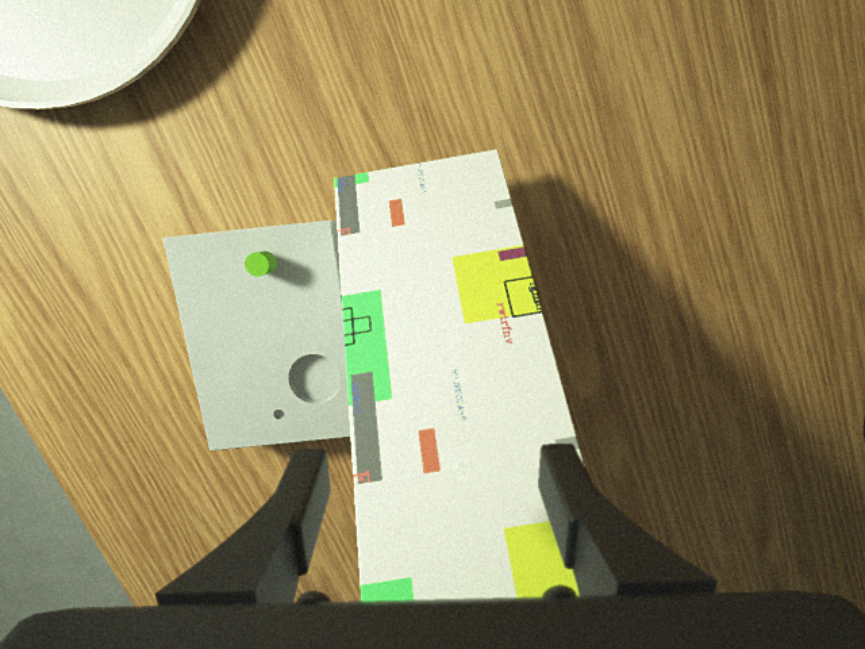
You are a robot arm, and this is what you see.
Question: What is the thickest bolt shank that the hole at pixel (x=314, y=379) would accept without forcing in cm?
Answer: 2.7

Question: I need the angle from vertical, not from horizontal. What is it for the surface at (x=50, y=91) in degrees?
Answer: 62

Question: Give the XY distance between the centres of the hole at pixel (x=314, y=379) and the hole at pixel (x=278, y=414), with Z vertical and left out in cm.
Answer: 2.8

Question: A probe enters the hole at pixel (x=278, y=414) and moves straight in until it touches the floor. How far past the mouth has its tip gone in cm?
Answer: 0.3

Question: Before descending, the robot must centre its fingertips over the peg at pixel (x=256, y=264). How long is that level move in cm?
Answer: 8.9

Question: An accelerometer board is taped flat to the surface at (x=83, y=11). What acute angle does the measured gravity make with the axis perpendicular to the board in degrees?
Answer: 0

